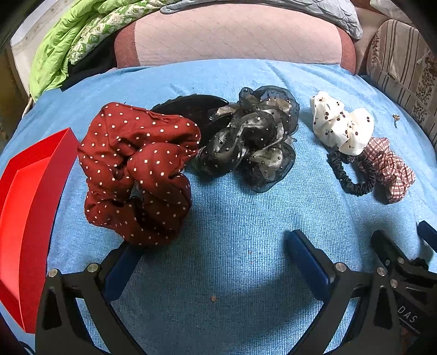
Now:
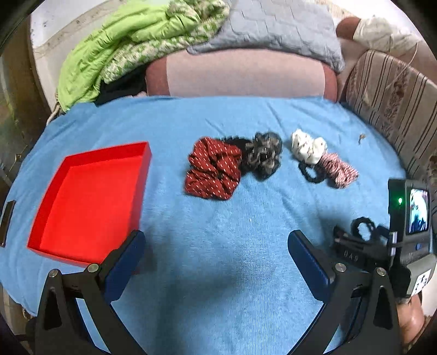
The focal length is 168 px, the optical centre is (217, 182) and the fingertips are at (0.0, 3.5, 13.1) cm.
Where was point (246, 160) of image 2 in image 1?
[209, 151]
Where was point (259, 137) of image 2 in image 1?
[248, 97]
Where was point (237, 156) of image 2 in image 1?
[182, 141]
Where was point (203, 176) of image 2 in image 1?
[102, 195]
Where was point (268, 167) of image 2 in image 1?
[267, 164]
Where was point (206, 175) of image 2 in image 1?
[105, 193]
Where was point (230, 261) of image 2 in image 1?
out of view
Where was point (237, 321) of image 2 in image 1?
out of view
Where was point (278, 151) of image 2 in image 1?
[290, 128]
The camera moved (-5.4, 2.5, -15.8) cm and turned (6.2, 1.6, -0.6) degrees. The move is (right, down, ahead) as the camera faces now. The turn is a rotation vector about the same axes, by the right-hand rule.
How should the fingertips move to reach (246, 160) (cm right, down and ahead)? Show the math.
Match in image 1: (209, 151)
Lens distortion: small
With the camera's turn undone = (209, 151) rotated by (-6.2, -1.6, 0.6) degrees = (205, 169)
Disparity in x = 205 − 246 = -41 px
Pixels from centre = 205 − 217 = -12 px
Depth = (focal length × move right − pixels from centre × move ahead) ÷ disparity = (168 × (-5.4) − (-12) × (-15.8)) ÷ (-41) = (-907.2 − 189.6) ÷ (-41) = -1096.8 ÷ (-41) = 26.8 cm
Right of the camera ≈ 4.8 cm
Down from the camera ≈ -3.5 cm
Offset = (right, down, depth) − fingertips = (4.8, -3.5, 26.8) − (0.0, 3.5, 13.1) = (4.8, -7.0, 13.7) cm
Between the fingers? no
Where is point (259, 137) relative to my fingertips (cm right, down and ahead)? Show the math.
Match in image 1: (248, 97)
Lens distortion: too large to triangulate
Estimated depth ≈ 28.4 cm
Right of the camera ≈ 7.4 cm
Down from the camera ≈ -8.0 cm
Offset = (right, down, depth) − fingertips = (7.4, -8.0, 28.4) − (0.0, 3.5, 13.1) = (7.4, -11.5, 15.3) cm
Between the fingers? no
